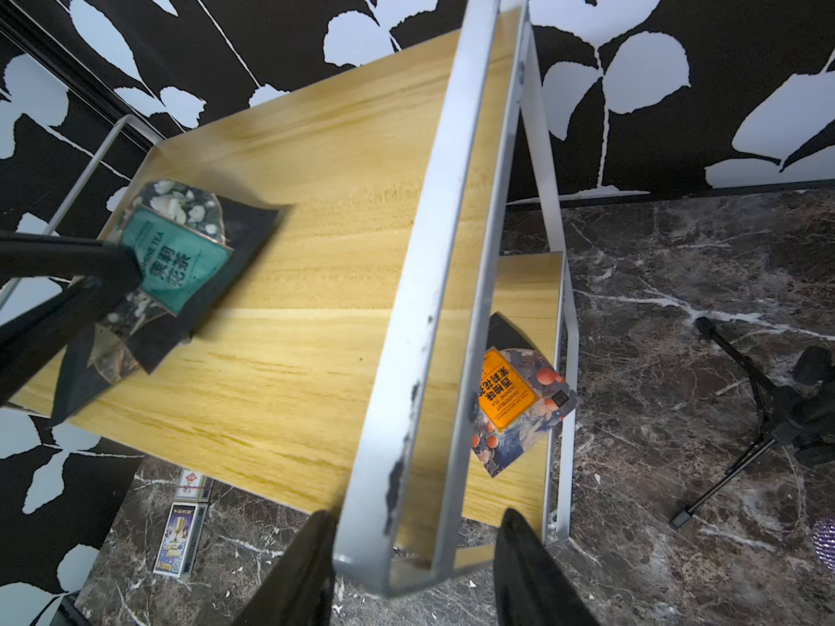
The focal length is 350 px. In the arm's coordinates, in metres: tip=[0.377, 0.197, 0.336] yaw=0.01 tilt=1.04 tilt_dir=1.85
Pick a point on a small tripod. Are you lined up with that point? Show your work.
Small tripod: at (799, 420)
Going straight down, the gripper lands at: (412, 521)
Error right in the image ≈ 0.194 m
Error up in the image ≈ 0.066 m
Image right, in the arm's axes = (cos(yaw), sin(yaw)) = (cos(0.01), sin(0.01)) = (1.000, 0.010)
Image up, in the arm's axes = (-sin(yaw), cos(yaw)) = (-0.010, 1.000)
Move = error right * image right + error up * image up = 0.194 * (1.000, 0.010) + 0.066 * (-0.010, 1.000) = (0.193, 0.068) m
New position = tip + move = (0.377, 0.197) + (0.193, 0.068) = (0.570, 0.265) m
Length of the move = sqrt(0.193^2 + 0.068^2) = 0.205 m
Lined up (within 0.02 m)? 0.205 >= 0.02, so no
